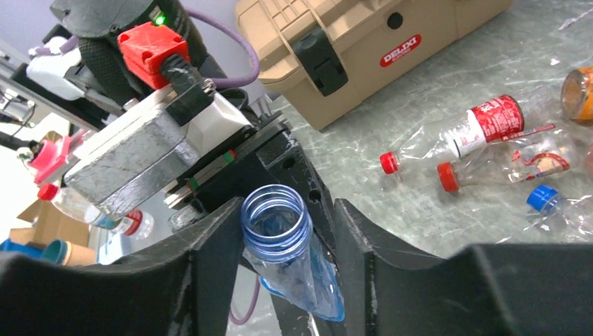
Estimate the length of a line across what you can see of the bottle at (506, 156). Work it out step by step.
Real span ≈ 5.6 cm
Opposite edges: (501, 139), (514, 183)
Span in pixels = √((514 - 501)² + (183 - 139)²) = 46 px
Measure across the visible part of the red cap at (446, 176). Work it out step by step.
Real span ≈ 4.0 cm
Opposite edges: (443, 163), (451, 191)
Span in pixels = √((451 - 443)² + (191 - 163)²) = 29 px
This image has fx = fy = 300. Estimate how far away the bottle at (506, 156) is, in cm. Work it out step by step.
Distance from the camera = focal length × real span / span in pixels = 300 × 5.6 / 46 = 36.5 cm
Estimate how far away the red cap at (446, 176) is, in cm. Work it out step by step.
Distance from the camera = focal length × real span / span in pixels = 300 × 4.0 / 29 = 41.4 cm
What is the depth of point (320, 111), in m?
0.55
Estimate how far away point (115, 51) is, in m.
0.16
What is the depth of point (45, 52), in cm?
35.0
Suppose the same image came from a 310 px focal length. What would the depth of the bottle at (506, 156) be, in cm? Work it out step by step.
Distance from the camera = focal length × real span / span in pixels = 310 × 5.6 / 46 = 37.7 cm
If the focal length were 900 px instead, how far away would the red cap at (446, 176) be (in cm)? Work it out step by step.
Distance from the camera = focal length × real span / span in pixels = 900 × 4.0 / 29 = 124.1 cm
